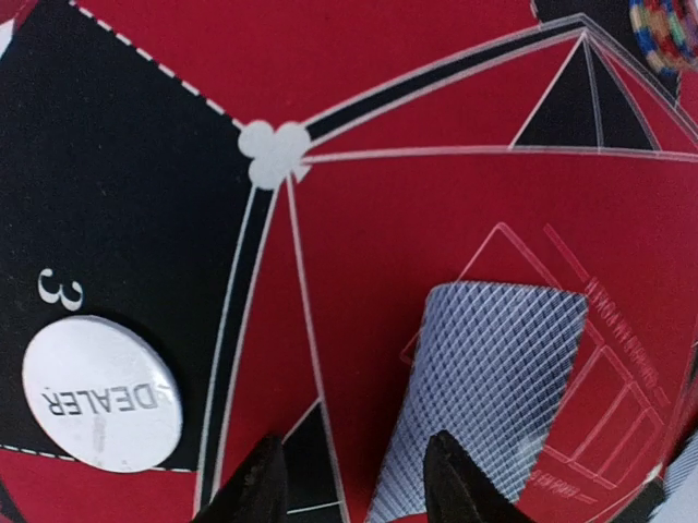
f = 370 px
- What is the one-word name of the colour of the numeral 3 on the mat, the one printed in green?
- White
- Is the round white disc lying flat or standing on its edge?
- The round white disc is lying flat.
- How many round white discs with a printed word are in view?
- There is one round white disc with a printed word.
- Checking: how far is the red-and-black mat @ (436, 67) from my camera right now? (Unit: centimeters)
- approx. 8.4 cm
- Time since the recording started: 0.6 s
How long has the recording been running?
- 0.6 seconds
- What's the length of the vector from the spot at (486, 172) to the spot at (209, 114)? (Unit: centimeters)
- approx. 7.0 cm
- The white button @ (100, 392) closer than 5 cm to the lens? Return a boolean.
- false
